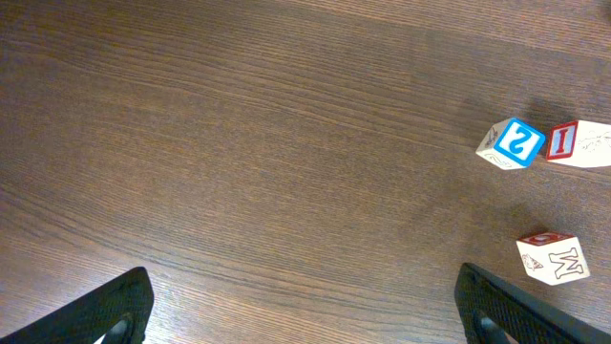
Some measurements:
**Question:** How far is it from the fingertips to the blue-topped cube at x=512, y=143, in cm?
**Answer:** 22.2 centimeters

